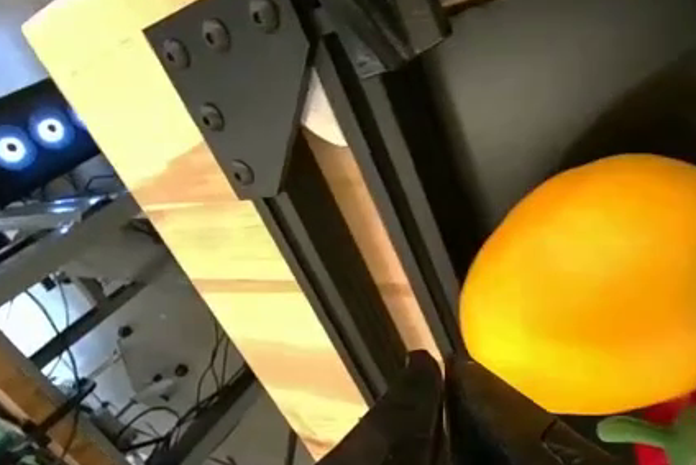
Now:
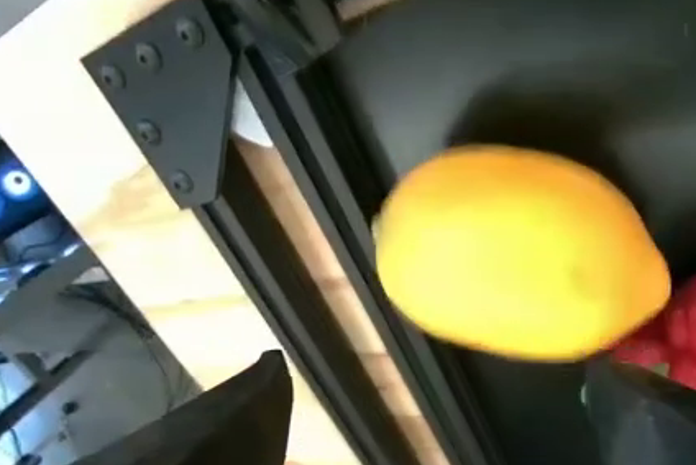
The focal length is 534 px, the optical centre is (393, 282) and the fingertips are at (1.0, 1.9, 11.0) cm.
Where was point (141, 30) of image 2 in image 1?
[210, 3]
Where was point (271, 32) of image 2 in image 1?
[359, 25]
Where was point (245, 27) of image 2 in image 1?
[327, 13]
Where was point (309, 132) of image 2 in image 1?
[389, 138]
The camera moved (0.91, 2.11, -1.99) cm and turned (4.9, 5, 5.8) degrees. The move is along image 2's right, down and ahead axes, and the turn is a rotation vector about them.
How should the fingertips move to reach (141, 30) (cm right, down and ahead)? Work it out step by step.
Same point in image 1: (210, 3)
Lens distortion: small
Without the rotation = (210, 3) rotated by (-4.9, -5, -5.8) degrees = (139, 72)
Disparity in y = 72 - 30 = 42 px
Pixels from centre = 72 - 282 = -210 px
Depth = (focal length × move down - pixels from centre × move ahead) / disparity = (534 × 2.11 - (-210) × (-1.99)) / 42 = (1126.74 - 417.9) / 42 = 708.84 / 42 = 16.9 cm
Right of the camera = (x - centre x) × depth / focal length = (141 - 393) × 16.9 / 534 = -8.0 cm
Down from the camera = (y - centre y) × depth / focal length = (30 - 282) × 16.9 / 534 = -8.0 cm
From the fingertips = (right, down, depth) - fingertips = (-8.0, -8.0, 16.9) - (1.0, 1.9, 11.0) = (-9.0, -9.9, 5.9) cm
Would the fingertips close on that exact spot? no
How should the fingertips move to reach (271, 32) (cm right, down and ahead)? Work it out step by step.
Same point in image 1: (359, 25)
Lens distortion: small
Without the rotation = (359, 25) rotated by (-4.9, -5, -5.8) degrees = (291, 83)
Disparity in y = 83 - 32 = 51 px
Pixels from centre = 83 - 282 = -199 px
Depth = (focal length × move down - pixels from centre × move ahead) / disparity = (534 × 2.11 - (-199) × (-1.99)) / 51 = (1126.74 - 396.01) / 51 = 730.73 / 51 = 14.3 cm
Right of the camera = (x - centre x) × depth / focal length = (271 - 393) × 14.3 / 534 = -3.3 cm
Down from the camera = (y - centre y) × depth / focal length = (32 - 282) × 14.3 / 534 = -6.7 cm
From the fingertips = (right, down, depth) - fingertips = (-3.3, -6.7, 14.3) - (1.0, 1.9, 11.0) = (-4.3, -8.6, 3.3) cm
Would the fingertips close on that exact spot? no
